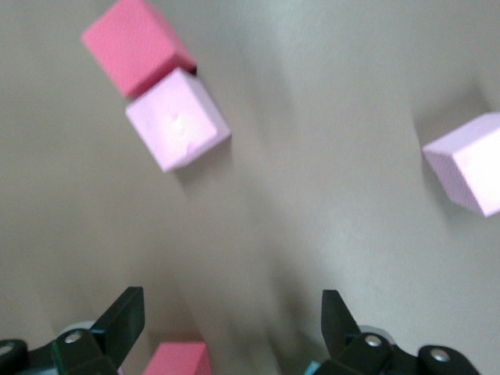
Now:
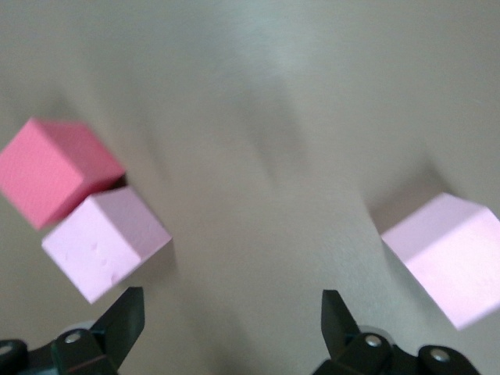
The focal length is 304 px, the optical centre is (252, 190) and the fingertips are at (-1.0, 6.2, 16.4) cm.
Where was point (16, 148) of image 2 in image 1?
[115, 14]
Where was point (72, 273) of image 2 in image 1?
[150, 141]
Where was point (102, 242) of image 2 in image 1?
[183, 112]
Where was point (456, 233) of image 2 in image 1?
out of view
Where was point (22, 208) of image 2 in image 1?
[112, 75]
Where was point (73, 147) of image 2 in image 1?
[164, 23]
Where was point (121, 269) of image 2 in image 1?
[198, 138]
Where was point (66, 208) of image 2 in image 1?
[153, 77]
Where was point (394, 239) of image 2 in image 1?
[436, 147]
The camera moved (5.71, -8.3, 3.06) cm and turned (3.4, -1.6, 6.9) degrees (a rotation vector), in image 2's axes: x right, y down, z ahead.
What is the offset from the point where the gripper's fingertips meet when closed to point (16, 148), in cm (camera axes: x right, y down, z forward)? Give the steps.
Same point in image 1: (115, 14)
Lens distortion: small
With the camera's turn undone = (115, 14) rotated by (-3.4, 1.6, -6.9) degrees = (111, 56)
Parallax in x = 111 - 16 = 95 px
Pixels from centre = 111 - 252 = -141 px
Depth = (focal length × move right - pixels from centre × move ahead) / parallax = (304 × 5.71 - (-141) × 3.06) / 95 = (1735.84 - (-431.46)) / 95 = 2167.3 / 95 = 22.8 cm
Right of the camera ≈ -17.9 cm
Down from the camera ≈ -3.2 cm
Offset = (right, down, depth) - fingertips = (-17.9, -3.2, 22.8) - (-1.0, 6.2, 16.4) = (-16.9, -9.4, 6.4) cm
Between the fingers? no
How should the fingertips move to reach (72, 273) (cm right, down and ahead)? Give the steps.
Same point in image 1: (150, 141)
Lens distortion: small
With the camera's turn undone = (150, 141) rotated by (-3.4, 1.6, -6.9) degrees = (156, 172)
Parallax in y = 172 - 273 = -101 px
Pixels from centre = 172 - 190 = -18 px
Depth = (focal length × move down - pixels from centre × move ahead) / parallax = (304 × (-8.3) - (-18) × 3.06) / (-101) = (-2523.2 - (-55.08)) / (-101) = -2468.12 / (-101) = 24.4 cm
Right of the camera ≈ -14.6 cm
Down from the camera ≈ 6.7 cm
Offset = (right, down, depth) - fingertips = (-14.6, 6.7, 24.4) - (-1.0, 6.2, 16.4) = (-13.6, 0.5, 8.0) cm
Between the fingers? no
